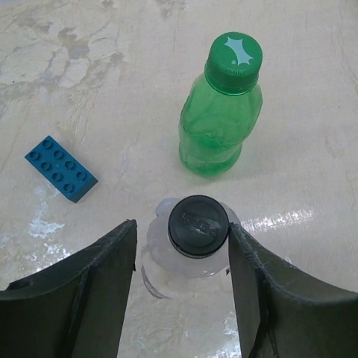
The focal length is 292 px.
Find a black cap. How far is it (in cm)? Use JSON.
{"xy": [198, 225], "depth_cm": 13.7}
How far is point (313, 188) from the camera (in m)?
0.30
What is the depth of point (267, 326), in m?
0.07
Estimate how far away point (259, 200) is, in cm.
29.9
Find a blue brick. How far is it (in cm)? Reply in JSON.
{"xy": [62, 168], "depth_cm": 27.8}
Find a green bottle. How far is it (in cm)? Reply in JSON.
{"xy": [216, 127], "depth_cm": 19.5}
